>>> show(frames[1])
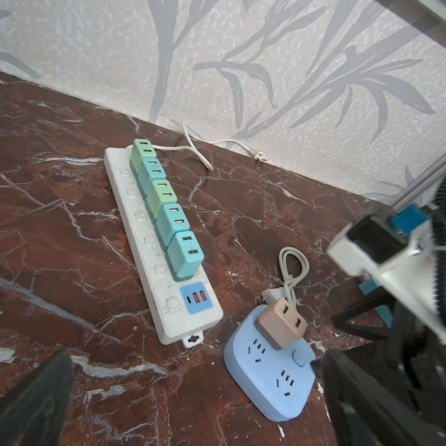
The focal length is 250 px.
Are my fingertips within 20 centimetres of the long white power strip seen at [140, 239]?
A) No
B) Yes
A
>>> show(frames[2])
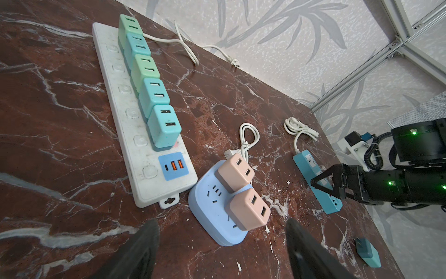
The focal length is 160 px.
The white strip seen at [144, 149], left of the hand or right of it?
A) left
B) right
A
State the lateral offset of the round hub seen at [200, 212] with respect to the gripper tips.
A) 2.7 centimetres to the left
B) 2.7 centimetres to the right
A
